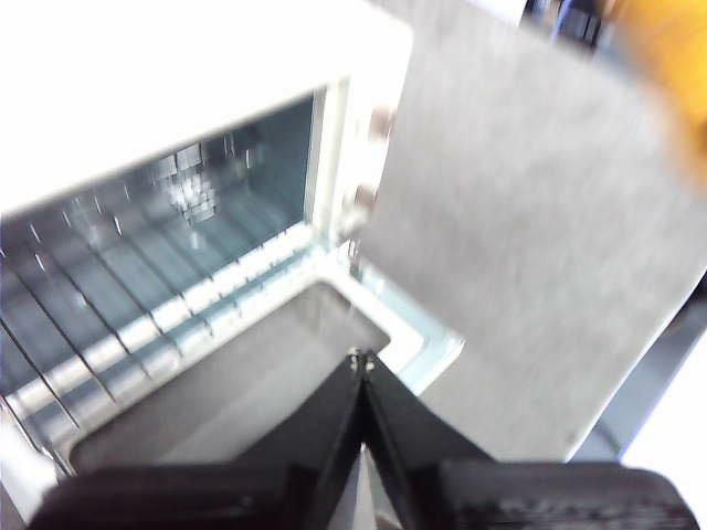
Question: how far in front of the tool tip is the cream-white boxy toaster oven located at (256, 284), along the approach
(in cm)
Answer: roughly 28.8 cm

Question: how far is the cream-white boxy toaster oven located at (256, 284) off the gripper centerline, left or right? (in cm)
Answer: left 9.0 cm

